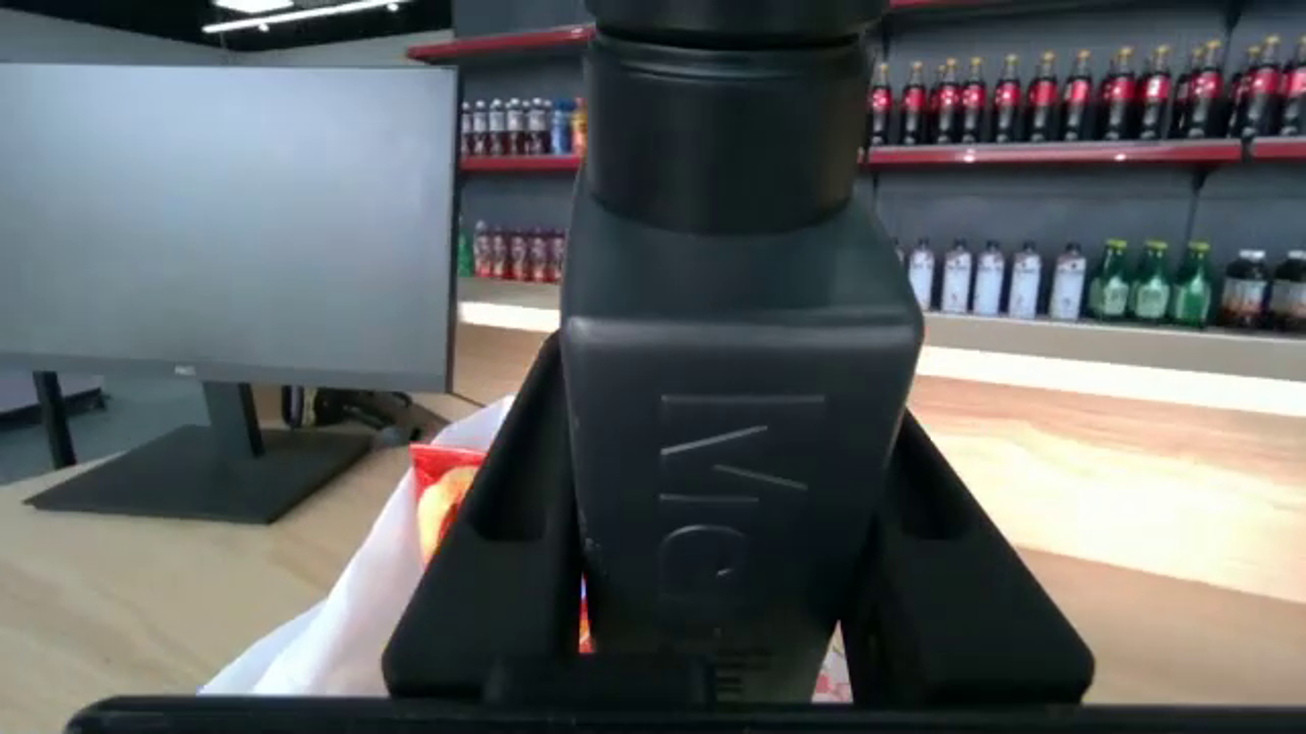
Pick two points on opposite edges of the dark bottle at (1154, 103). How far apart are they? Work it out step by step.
Real span ≈ 18.8 cm
Edge pixels: (1154, 49), (1154, 137)
Span in pixels = 137 - 49 = 88 px
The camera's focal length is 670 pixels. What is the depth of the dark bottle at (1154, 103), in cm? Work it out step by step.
Distance from the camera = focal length * real span / span in pixels = 670 * 18.8 / 88 = 143.1 cm
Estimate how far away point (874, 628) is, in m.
0.080
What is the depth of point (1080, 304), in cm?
153.5
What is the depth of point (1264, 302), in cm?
131.7
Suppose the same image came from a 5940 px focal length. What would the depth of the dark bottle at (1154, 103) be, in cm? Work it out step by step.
Distance from the camera = focal length * real span / span in pixels = 5940 * 18.8 / 88 = 1269.0 cm
